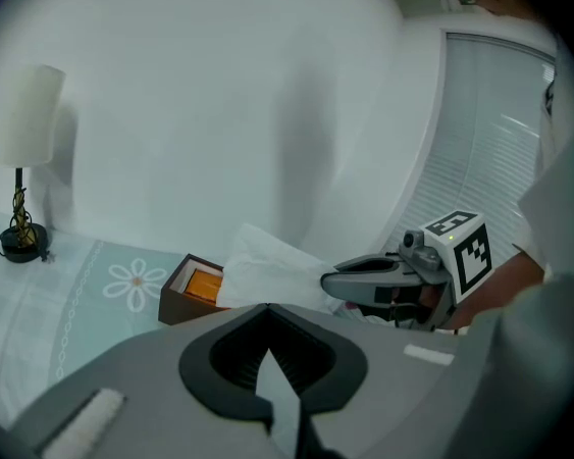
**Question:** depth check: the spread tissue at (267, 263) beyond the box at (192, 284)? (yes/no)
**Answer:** No

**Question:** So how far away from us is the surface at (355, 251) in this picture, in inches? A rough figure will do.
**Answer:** 22in

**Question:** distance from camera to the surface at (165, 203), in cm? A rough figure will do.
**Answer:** 33cm

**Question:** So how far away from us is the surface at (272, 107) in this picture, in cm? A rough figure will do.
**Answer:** 38cm

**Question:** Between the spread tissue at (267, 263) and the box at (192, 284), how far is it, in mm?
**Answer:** 191mm

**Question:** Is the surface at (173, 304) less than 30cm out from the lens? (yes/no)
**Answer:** Yes

